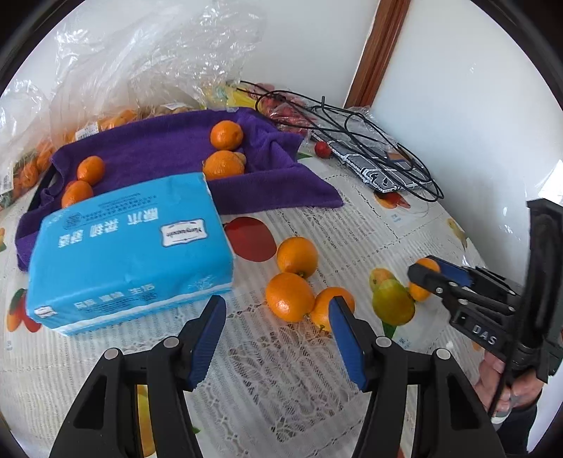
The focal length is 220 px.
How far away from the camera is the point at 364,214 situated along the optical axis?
0.828ft

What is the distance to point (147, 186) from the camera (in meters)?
0.129

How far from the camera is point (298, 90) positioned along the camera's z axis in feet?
1.485

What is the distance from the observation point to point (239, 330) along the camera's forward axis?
0.145 metres

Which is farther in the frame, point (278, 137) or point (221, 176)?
point (278, 137)

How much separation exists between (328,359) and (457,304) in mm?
102

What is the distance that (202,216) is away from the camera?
12.6cm

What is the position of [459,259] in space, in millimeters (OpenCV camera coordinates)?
(275, 22, 244)

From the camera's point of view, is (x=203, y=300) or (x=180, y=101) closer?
(x=203, y=300)

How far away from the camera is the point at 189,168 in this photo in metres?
0.236

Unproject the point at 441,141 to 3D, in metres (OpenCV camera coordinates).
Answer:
(0.388, -0.245, 0.364)

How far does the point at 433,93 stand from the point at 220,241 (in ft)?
1.898

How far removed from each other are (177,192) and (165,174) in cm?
12.5

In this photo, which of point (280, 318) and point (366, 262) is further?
point (366, 262)

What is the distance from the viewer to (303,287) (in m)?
0.147

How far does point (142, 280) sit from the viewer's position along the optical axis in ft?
0.319

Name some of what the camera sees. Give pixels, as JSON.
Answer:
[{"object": "fruit-printed lace tablecloth", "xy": [281, 369]}]

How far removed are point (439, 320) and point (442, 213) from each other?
238 millimetres
